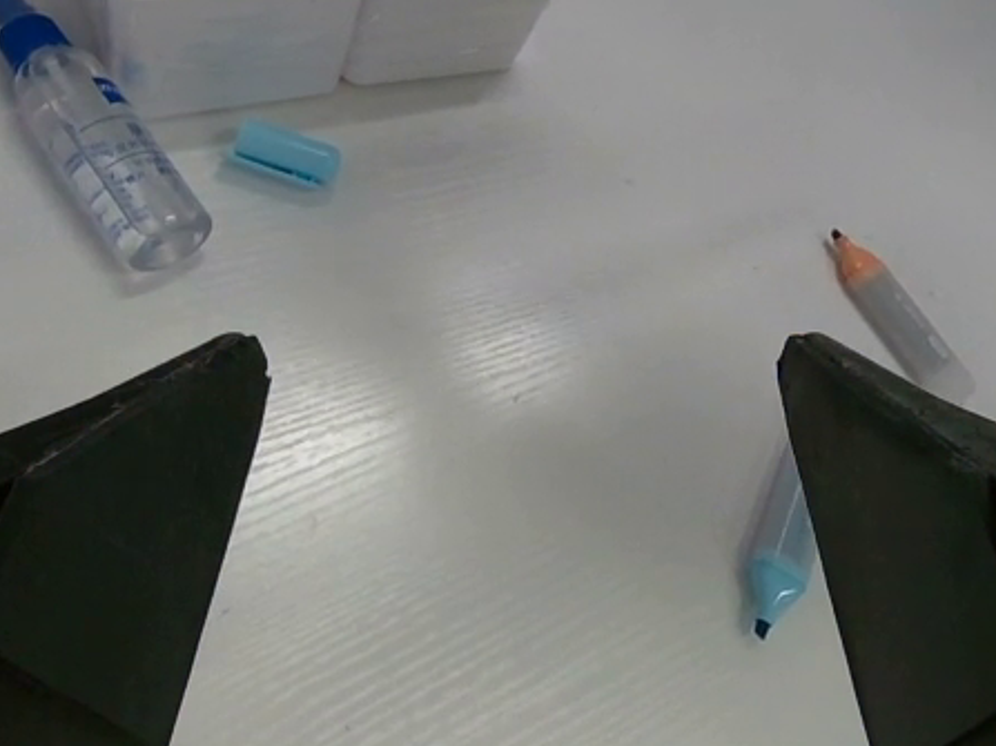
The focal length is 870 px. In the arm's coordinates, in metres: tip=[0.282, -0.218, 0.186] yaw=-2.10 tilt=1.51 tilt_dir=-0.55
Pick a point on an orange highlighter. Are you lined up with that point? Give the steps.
Orange highlighter: pixel (921, 352)
Spot straight below the gripper: (353, 595)
Error right in the image ≈ 0.253 m
Error up in the image ≈ 0.132 m
Image right, in the arm's axes = (cos(yaw), sin(yaw)) = (cos(-2.10), sin(-2.10)) = (-0.505, -0.863)
Image up, in the arm's axes = (-sin(yaw), cos(yaw)) = (0.863, -0.505)
Move = error right * image right + error up * image up = 0.253 * (-0.505, -0.863) + 0.132 * (0.863, -0.505) = (-0.014, -0.285) m
New position = tip + move = (0.282, -0.218) + (-0.014, -0.285) = (0.268, -0.503) m
Distance to move = sqrt((-0.014)^2 + (-0.285)^2) = 0.285 m
Lined up (within 0.02 m)? 0.285 >= 0.02, so no
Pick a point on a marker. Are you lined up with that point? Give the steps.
Marker: pixel (783, 548)
Spot straight below the gripper: (353, 595)
Error right in the image ≈ 0.161 m
Error up in the image ≈ 0.029 m
Image right, in the arm's axes = (cos(yaw), sin(yaw)) = (cos(-2.10), sin(-2.10)) = (-0.505, -0.863)
Image up, in the arm's axes = (-sin(yaw), cos(yaw)) = (0.863, -0.505)
Move = error right * image right + error up * image up = 0.161 * (-0.505, -0.863) + 0.029 * (0.863, -0.505) = (-0.056, -0.154) m
New position = tip + move = (0.282, -0.218) + (-0.056, -0.154) = (0.226, -0.372) m
Distance to move = sqrt((-0.056)^2 + (-0.154)^2) = 0.164 m
Lined up (within 0.02 m)? 0.164 >= 0.02, so no
